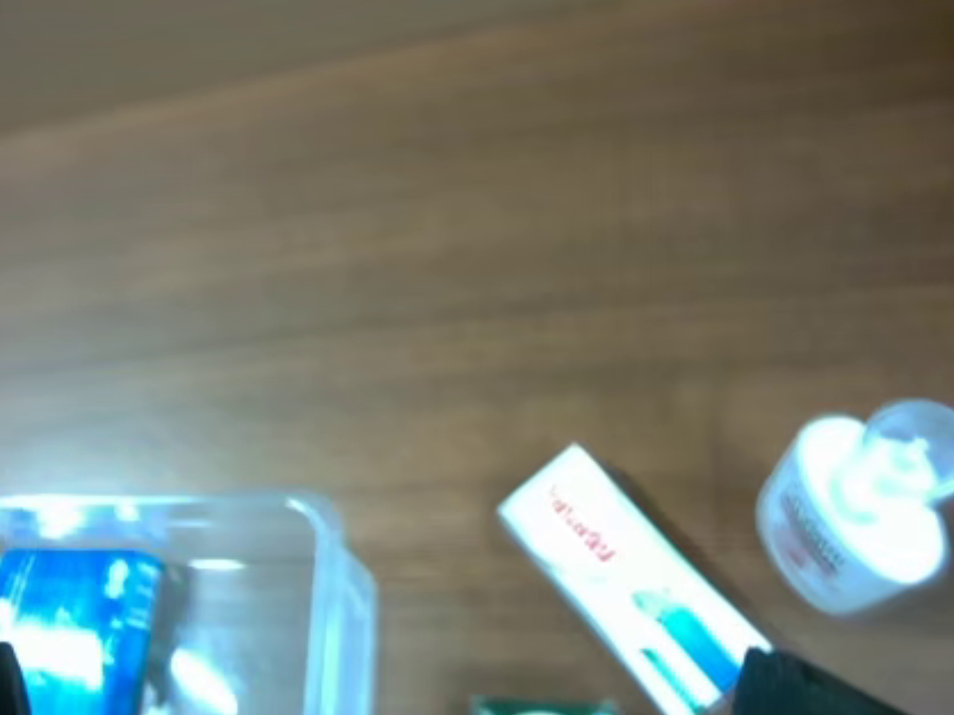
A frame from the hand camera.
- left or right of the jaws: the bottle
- Right
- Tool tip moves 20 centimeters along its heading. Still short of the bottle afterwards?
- No
